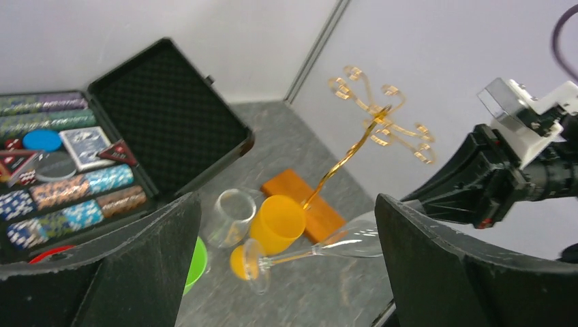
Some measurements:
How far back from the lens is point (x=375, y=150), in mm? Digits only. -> 930
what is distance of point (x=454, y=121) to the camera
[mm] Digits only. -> 761
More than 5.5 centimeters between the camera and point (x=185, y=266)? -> yes
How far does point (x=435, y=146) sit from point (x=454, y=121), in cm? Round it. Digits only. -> 8
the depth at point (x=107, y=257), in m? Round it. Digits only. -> 0.07
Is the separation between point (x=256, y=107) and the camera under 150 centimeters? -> yes
